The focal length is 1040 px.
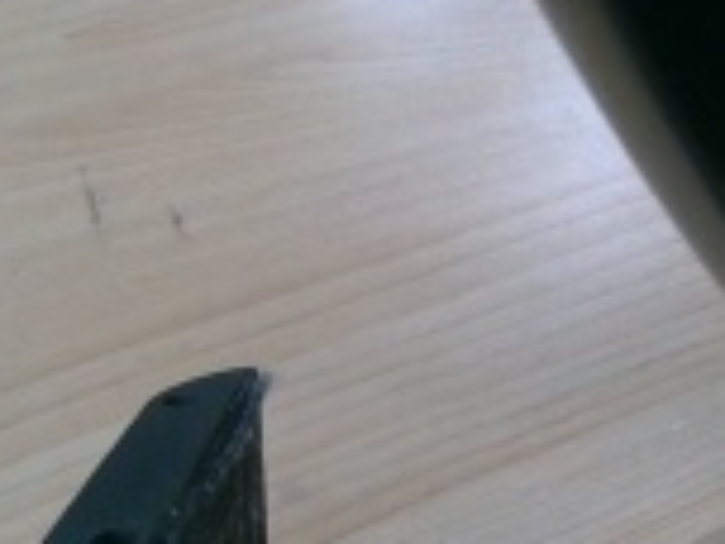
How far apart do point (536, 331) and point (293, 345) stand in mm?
59

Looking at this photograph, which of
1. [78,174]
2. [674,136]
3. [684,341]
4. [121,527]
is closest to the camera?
[121,527]

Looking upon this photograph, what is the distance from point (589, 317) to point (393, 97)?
0.11 meters

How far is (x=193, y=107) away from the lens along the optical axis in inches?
13.17

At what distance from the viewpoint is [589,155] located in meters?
0.30

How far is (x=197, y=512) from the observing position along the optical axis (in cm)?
8.0

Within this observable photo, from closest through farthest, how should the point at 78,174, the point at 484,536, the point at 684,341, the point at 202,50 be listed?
1. the point at 484,536
2. the point at 684,341
3. the point at 78,174
4. the point at 202,50

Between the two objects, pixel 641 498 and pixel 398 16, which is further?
pixel 398 16

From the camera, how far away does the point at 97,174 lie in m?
0.31

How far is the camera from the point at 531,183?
0.29 meters

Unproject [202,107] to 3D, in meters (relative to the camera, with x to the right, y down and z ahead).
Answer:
(-0.049, -0.051, 0.334)

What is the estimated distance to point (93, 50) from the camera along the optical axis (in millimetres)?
365

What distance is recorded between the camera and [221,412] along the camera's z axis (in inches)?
3.73

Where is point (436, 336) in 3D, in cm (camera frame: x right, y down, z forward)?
(1.8, 1.6, 25.1)

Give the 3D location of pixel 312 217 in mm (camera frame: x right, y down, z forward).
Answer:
(-13, -14, 289)

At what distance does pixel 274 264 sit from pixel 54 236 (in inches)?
2.50

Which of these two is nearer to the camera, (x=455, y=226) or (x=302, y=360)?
(x=302, y=360)

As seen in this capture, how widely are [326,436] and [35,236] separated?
11.2 centimetres

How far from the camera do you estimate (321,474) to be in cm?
22.2

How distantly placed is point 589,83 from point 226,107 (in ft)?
0.79

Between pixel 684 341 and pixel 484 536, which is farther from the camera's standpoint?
pixel 684 341

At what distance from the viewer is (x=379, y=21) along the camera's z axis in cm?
36.8

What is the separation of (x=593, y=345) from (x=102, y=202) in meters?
0.14
